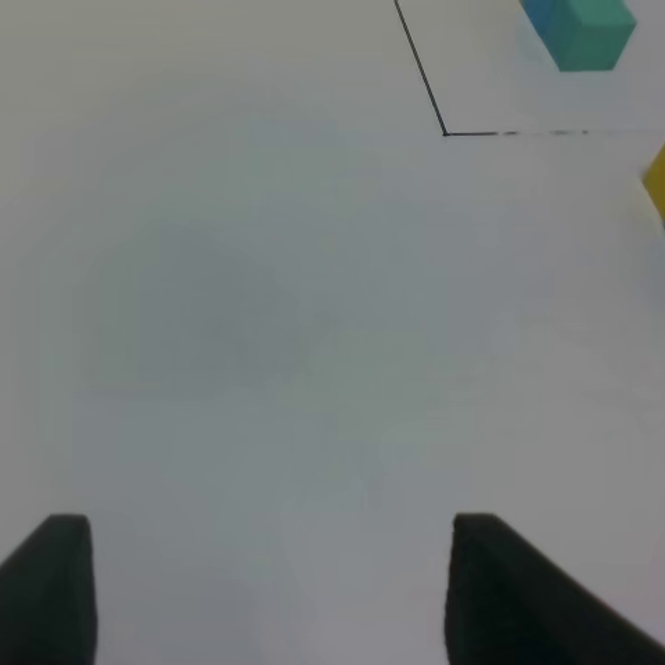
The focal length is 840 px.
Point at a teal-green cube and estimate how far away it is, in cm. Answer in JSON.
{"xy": [589, 31], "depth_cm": 56.8}
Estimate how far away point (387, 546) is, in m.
0.37
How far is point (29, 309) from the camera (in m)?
0.43
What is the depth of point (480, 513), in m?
0.38
